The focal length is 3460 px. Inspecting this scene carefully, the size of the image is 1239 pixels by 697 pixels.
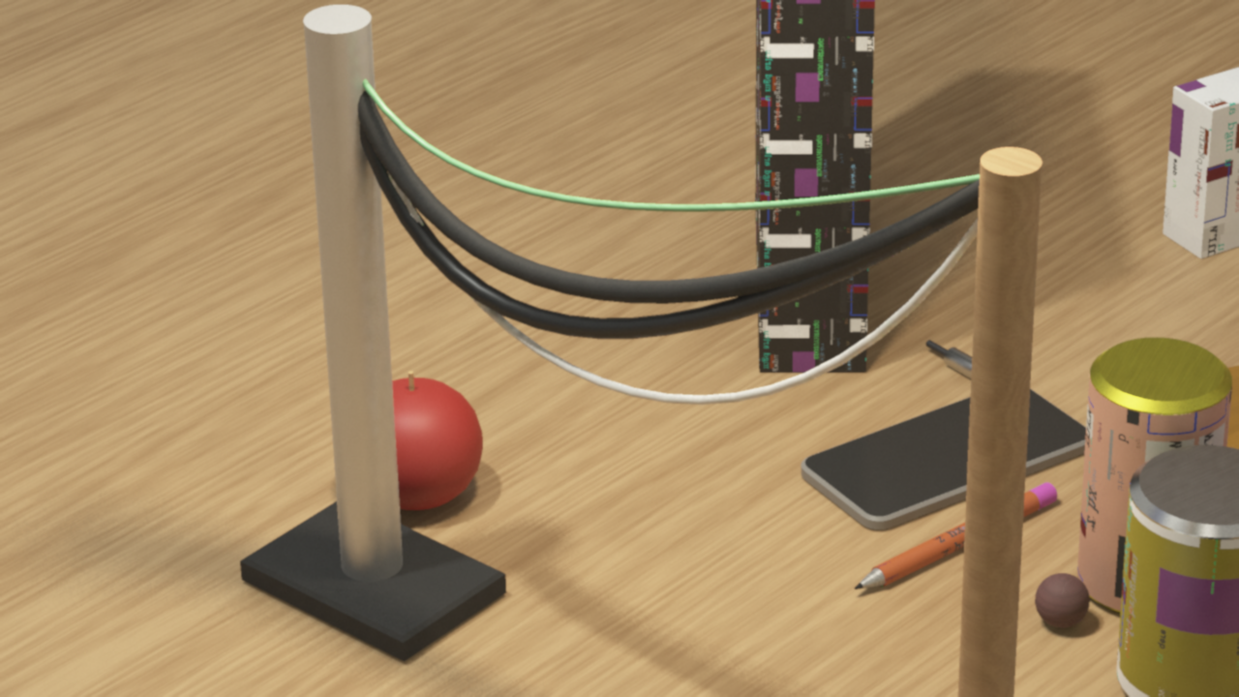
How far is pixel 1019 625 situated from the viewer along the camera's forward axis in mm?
1648

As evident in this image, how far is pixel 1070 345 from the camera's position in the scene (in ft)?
6.139

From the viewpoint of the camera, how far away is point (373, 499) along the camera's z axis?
163.9 centimetres

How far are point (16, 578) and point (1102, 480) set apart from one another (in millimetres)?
529

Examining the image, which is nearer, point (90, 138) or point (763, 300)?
point (763, 300)

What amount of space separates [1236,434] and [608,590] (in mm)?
348

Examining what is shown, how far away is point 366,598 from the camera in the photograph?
1650mm

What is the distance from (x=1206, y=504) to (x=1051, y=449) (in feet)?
0.768

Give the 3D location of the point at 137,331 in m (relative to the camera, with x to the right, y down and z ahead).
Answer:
(-0.264, -0.009, 1.900)

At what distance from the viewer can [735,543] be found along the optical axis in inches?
67.40

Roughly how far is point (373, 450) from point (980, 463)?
14.46 inches

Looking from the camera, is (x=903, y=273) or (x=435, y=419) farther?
(x=903, y=273)

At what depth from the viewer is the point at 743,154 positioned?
6.785 feet

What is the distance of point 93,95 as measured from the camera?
7.053 ft

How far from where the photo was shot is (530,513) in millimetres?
1738

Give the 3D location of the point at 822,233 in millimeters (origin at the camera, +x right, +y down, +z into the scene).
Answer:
(106, -60, 1806)

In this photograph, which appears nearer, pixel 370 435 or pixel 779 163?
pixel 370 435
